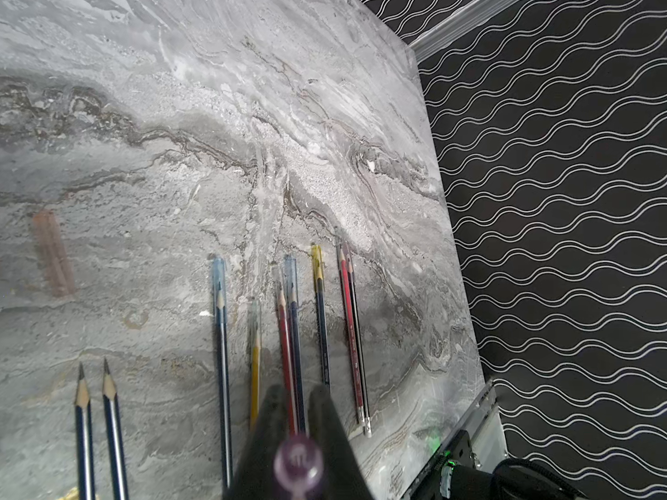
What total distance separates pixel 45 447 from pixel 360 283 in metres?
0.31

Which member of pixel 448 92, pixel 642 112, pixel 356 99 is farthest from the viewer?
pixel 448 92

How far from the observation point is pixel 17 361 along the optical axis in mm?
141

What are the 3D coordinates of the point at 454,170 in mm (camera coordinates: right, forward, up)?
(271, 722, 174)

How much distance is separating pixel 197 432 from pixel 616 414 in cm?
68.0

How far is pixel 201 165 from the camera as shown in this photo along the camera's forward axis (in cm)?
23.9

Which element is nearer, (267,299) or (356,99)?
(267,299)

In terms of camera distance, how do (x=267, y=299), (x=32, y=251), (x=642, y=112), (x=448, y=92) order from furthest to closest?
(x=448, y=92) > (x=642, y=112) > (x=267, y=299) > (x=32, y=251)

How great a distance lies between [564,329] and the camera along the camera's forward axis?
609mm

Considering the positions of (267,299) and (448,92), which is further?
(448,92)

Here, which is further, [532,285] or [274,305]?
[532,285]

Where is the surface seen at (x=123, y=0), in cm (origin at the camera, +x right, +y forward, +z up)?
(-16.1, 20.6, 17.8)

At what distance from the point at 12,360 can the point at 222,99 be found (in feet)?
0.75

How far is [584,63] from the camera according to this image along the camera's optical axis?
1.891ft

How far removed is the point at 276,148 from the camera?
0.31 m

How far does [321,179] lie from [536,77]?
0.54 meters

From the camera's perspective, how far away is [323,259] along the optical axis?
339 mm

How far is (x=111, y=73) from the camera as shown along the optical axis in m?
0.19

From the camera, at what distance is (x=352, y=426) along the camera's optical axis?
33.2cm

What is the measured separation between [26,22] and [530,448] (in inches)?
34.94

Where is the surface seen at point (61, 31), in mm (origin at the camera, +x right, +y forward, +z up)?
(-177, 172, 133)

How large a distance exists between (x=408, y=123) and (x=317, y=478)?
2.045 feet

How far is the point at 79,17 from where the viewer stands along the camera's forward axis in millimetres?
182
